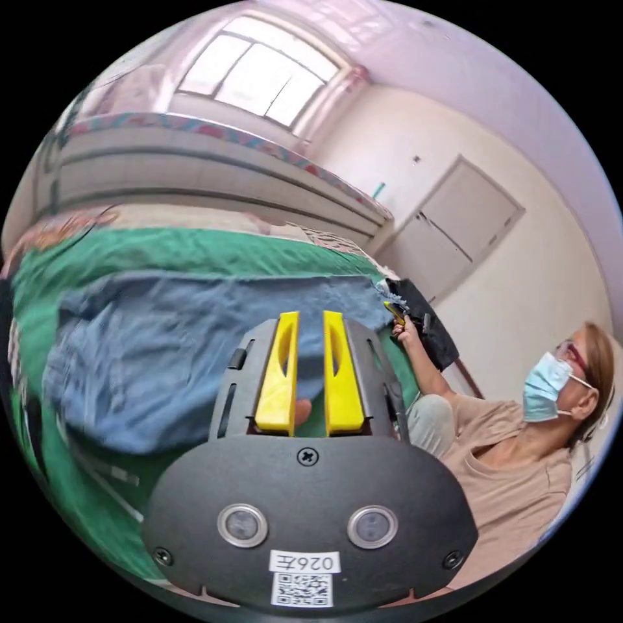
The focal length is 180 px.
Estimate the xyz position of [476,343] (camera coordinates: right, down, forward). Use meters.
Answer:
(2.563, 0.408, 2.159)

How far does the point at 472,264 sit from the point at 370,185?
2.13 metres

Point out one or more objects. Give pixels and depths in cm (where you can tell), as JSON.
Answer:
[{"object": "blue denim shorts", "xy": [162, 363], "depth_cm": 24.7}, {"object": "person", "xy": [506, 454]}, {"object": "green cover", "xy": [195, 253], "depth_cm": 47.2}]

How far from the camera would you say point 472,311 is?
7.027 ft

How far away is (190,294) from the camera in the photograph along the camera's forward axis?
13.74 inches

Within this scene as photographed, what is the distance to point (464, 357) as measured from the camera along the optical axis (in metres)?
2.31

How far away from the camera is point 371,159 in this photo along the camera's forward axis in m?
2.44

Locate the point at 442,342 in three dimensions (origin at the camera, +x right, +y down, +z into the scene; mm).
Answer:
(745, 142, 890)

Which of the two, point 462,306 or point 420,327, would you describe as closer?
point 420,327

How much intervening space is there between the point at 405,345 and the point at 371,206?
2250mm

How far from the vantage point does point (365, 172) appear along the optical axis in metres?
2.59

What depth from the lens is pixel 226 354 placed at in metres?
0.33

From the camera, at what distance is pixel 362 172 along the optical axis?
262.5 centimetres

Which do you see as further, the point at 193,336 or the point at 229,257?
the point at 229,257

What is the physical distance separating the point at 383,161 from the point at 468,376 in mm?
3866

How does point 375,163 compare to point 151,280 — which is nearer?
point 151,280

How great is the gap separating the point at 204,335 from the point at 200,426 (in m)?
0.18

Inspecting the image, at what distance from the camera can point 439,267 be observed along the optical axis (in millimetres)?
2354
